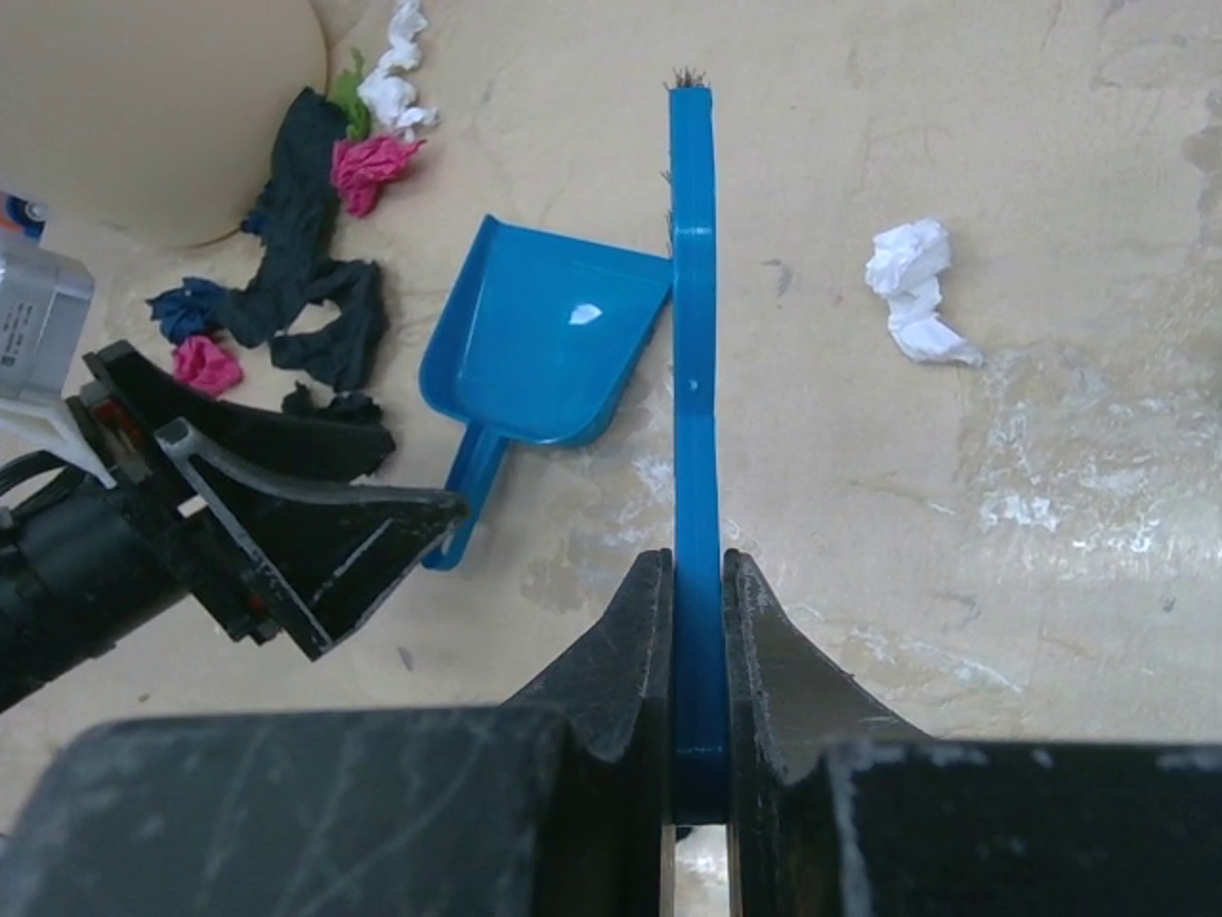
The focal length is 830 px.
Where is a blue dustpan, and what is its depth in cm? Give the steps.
Pixel: (554, 300)
Opposite edges: (434, 568), (583, 241)
Size in pixels = sqrt((583 - 434)**2 + (568 - 241)**2) = 359 px
Actual size ~ 18.2 cm
Depth = focal length * actual size / size in pixels = 830 * 18.2 / 359 = 42.1 cm
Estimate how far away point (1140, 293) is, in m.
0.32
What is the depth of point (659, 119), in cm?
43.2
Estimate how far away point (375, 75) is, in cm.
51.1
